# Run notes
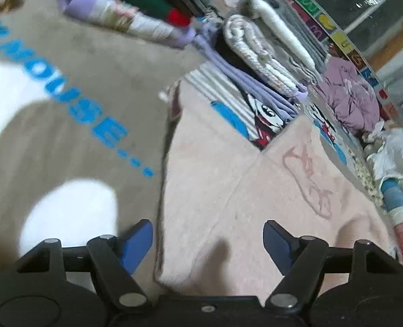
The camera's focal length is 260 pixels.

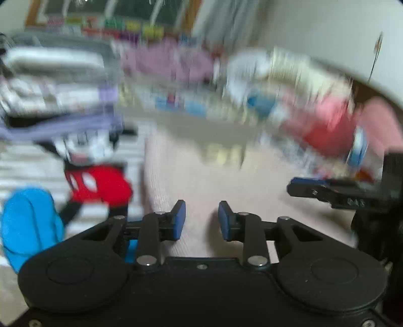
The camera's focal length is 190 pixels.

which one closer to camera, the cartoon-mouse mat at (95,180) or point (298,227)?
point (298,227)
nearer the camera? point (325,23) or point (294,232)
point (294,232)
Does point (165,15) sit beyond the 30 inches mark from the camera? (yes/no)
Yes
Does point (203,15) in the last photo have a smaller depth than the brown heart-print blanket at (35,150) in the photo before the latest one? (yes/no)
No
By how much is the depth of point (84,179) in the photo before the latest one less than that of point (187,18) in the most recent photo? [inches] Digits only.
48.6
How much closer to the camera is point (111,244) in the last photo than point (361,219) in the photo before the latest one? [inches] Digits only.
14.2
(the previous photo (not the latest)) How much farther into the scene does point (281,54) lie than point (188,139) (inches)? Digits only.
8.2
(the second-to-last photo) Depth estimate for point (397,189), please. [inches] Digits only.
35.0
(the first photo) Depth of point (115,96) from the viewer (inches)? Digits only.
8.8
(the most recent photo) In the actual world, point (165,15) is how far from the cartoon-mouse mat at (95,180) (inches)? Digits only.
65.7
